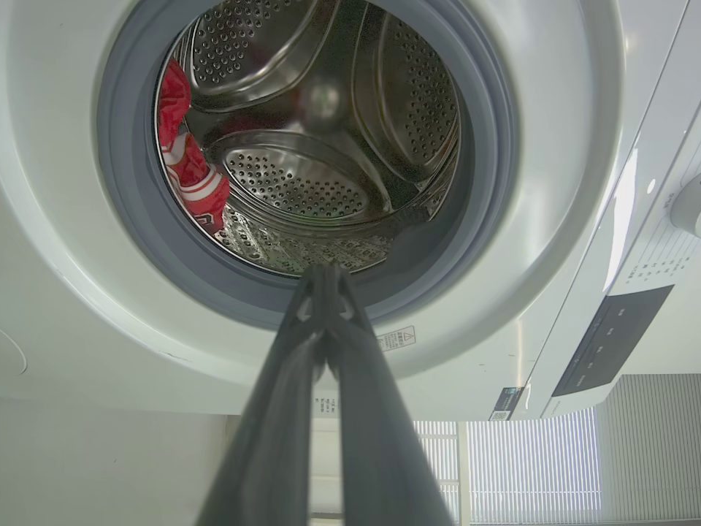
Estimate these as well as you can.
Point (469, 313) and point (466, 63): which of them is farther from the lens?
point (469, 313)
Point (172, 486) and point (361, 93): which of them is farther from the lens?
point (172, 486)
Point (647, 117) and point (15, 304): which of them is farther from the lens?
point (15, 304)
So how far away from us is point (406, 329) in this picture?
roughly 15.8 inches
